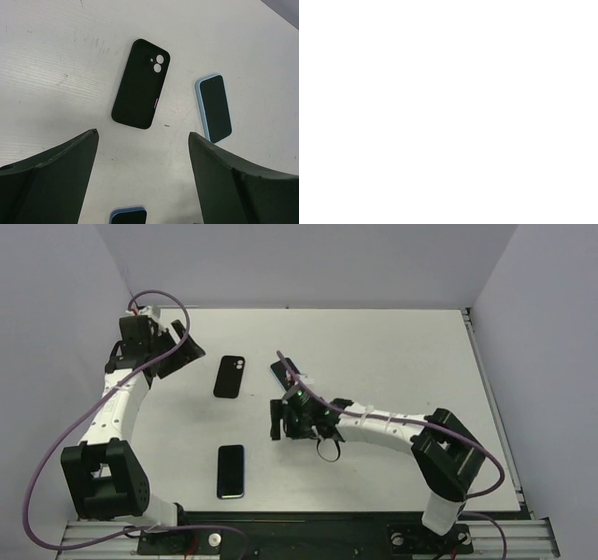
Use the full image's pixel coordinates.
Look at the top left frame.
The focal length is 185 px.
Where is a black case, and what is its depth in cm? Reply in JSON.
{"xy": [140, 84], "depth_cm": 32.9}
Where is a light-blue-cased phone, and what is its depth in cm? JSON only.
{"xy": [214, 108], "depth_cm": 40.5}
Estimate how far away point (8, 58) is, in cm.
24.6
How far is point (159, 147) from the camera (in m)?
0.36
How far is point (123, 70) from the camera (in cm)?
31.8
